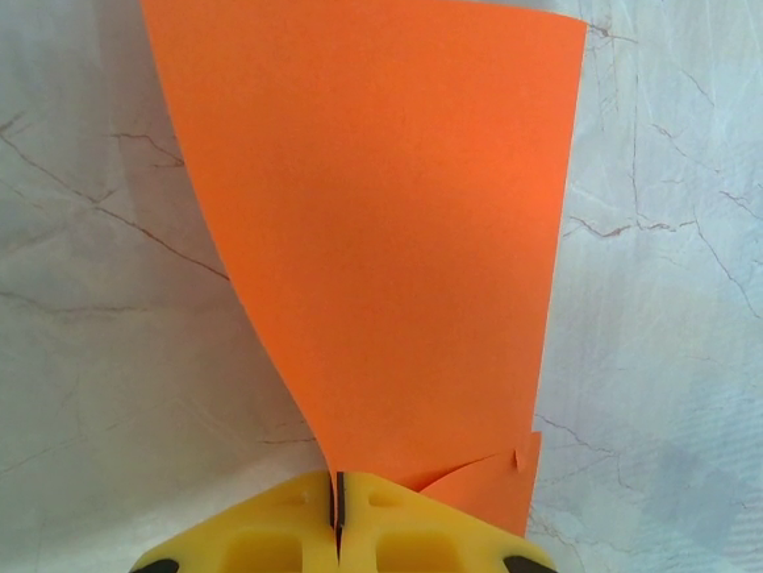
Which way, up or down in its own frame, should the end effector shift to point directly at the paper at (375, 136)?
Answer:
up
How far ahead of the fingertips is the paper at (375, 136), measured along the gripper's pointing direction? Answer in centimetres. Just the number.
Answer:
3.2
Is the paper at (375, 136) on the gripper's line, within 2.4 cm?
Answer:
no
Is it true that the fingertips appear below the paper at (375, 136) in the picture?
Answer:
yes
